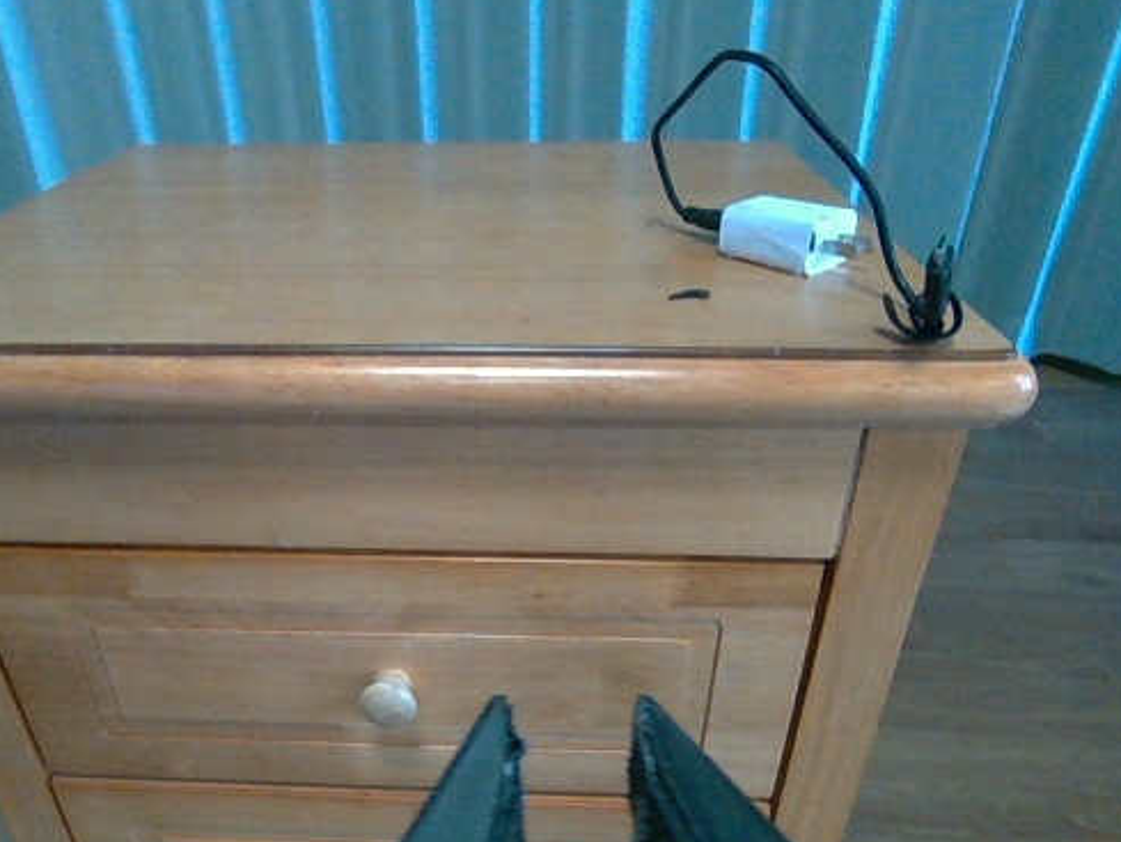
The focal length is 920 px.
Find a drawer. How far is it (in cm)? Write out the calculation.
Pixel: (157, 664)
Endpoints: (2, 660), (795, 681)
Size in the image = √((795 - 2)² + (681 - 660)²) = 793 px
Actual size ≈ 36.9 cm
Distance from the camera = focal length · actual size / size in the image = 920 · 36.9 / 793 = 42.8 cm
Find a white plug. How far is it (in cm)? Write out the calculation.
Pixel: (792, 237)
Endpoints: (719, 224), (864, 248)
Size in the image = √((864 - 719)² + (248 - 224)²) = 147 px
Actual size ≈ 6.2 cm
Distance from the camera = focal length · actual size / size in the image = 920 · 6.2 / 147 = 38.8 cm
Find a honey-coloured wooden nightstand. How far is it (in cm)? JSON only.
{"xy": [253, 457], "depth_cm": 35.9}
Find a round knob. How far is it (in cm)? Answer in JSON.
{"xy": [390, 703], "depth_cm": 40.2}
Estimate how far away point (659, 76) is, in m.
1.221
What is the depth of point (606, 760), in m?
0.443
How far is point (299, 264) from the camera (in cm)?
41.9
